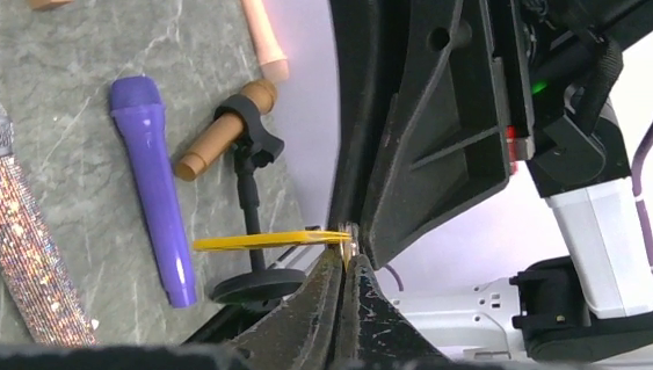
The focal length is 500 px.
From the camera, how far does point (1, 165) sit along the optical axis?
14.23 inches

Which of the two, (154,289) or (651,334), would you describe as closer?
(651,334)

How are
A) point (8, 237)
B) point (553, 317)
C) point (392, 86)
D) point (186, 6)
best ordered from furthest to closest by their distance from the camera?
point (186, 6), point (553, 317), point (8, 237), point (392, 86)

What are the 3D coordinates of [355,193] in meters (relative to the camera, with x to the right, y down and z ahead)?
(0.010, 0.003, 0.169)

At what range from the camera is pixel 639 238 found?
35.7cm

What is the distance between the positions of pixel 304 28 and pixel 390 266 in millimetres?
413

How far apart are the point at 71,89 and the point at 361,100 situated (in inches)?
15.19

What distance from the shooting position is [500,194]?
75.1 centimetres

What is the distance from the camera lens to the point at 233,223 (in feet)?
2.182

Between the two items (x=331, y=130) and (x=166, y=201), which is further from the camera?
(x=331, y=130)

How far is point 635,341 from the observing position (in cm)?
41.3

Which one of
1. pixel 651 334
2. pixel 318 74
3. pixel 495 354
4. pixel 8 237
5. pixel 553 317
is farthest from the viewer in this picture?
pixel 318 74

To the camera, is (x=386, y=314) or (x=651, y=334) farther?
(x=651, y=334)

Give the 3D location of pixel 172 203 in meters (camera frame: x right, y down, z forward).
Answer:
(-0.154, 0.019, 0.519)

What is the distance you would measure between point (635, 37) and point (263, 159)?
1.602 feet

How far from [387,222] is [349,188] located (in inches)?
0.73

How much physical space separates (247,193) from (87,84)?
8.55 inches

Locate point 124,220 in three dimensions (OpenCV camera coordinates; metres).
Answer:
(-0.195, 0.036, 0.504)

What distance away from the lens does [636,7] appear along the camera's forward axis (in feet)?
0.763

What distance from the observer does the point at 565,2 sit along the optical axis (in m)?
0.234

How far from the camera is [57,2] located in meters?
0.455

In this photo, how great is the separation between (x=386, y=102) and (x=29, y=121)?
36.6 cm

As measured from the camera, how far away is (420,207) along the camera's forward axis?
0.172 metres
